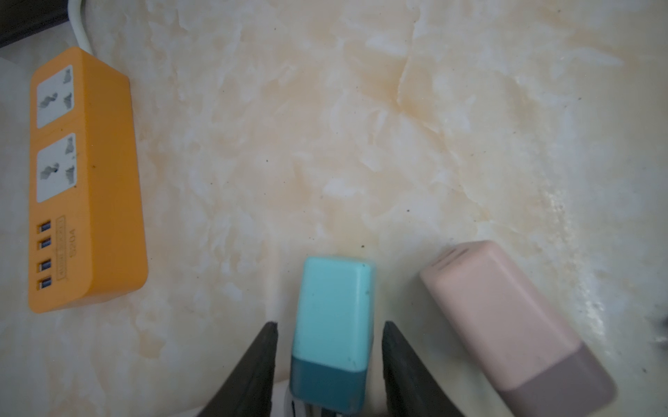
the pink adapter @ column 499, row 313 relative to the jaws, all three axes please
0.048 m right, 0.031 m up and 0.016 m back in the hand's frame.
